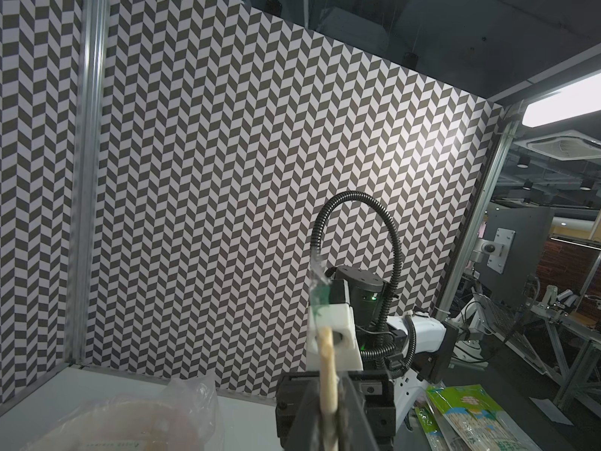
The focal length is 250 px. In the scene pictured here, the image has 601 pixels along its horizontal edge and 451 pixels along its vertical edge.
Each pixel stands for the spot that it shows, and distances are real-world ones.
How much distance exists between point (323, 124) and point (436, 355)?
20.81 inches

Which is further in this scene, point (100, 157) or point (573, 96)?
point (100, 157)

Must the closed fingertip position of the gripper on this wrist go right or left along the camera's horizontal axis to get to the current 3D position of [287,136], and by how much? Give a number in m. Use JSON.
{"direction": "left", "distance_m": 0.034}

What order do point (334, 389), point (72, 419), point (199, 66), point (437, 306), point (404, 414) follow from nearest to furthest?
point (334, 389) → point (72, 419) → point (404, 414) → point (199, 66) → point (437, 306)

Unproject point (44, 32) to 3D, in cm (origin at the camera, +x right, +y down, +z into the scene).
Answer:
(-44.1, -31.1, 49.7)

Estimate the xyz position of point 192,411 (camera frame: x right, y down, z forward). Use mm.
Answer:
(-156, 253, 360)

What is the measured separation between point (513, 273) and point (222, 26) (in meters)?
0.834

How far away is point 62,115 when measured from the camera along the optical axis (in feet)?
1.816

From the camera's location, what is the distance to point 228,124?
2.034ft

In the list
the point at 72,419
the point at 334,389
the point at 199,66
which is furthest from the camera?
the point at 199,66

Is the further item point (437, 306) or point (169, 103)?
point (437, 306)

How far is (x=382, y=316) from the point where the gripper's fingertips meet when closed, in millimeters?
205

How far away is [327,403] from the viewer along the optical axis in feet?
0.243

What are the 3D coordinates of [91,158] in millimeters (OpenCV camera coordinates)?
(-466, -138, 613)

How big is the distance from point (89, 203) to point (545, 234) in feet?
3.300

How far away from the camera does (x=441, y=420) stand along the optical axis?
0.638m

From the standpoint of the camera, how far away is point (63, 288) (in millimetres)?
632

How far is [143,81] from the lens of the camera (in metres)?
0.605

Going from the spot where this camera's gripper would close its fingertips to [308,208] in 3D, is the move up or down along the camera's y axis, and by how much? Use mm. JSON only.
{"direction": "up", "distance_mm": 96}

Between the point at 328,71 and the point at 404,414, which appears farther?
the point at 328,71

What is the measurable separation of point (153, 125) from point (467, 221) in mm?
808

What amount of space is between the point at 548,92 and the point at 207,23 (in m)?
0.718

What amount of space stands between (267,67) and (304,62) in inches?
3.33

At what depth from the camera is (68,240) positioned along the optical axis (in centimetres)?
62.0

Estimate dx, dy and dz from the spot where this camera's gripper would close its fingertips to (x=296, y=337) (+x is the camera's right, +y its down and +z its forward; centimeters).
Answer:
(-1.6, 24.7, 61.8)

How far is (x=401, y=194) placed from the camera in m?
0.651

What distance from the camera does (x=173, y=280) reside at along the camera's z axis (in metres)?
0.677
